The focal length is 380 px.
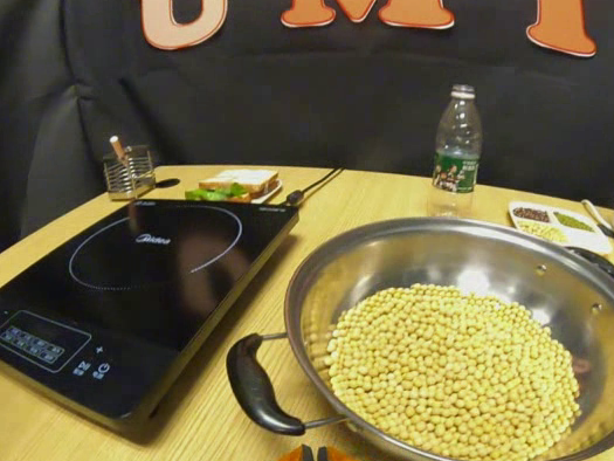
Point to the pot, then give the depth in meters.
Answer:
(473, 341), 0.264 meters

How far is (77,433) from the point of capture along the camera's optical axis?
200mm

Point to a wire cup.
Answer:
[130, 174]

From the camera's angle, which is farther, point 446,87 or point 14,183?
point 14,183

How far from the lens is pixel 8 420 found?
0.200m

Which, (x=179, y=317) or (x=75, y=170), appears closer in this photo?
(x=179, y=317)

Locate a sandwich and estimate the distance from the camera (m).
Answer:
[236, 185], 0.564 m

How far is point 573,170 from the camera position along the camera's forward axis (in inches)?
26.08

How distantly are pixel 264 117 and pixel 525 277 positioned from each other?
708 mm

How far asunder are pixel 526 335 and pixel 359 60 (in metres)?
0.690

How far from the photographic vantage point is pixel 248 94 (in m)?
0.824

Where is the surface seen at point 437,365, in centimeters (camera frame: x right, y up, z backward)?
(9.7, -10.9, -24.5)

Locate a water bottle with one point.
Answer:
(456, 150)

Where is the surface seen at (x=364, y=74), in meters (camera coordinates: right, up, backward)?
(0.118, 0.383, -0.733)

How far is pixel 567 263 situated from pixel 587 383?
0.395 ft

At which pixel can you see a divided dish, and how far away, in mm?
(557, 222), 477 mm

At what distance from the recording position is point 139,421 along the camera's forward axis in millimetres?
183

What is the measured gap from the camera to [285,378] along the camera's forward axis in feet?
0.848

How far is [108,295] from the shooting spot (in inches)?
11.60

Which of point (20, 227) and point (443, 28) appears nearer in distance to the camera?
point (443, 28)

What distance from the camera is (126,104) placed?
889 mm

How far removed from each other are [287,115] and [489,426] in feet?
2.598
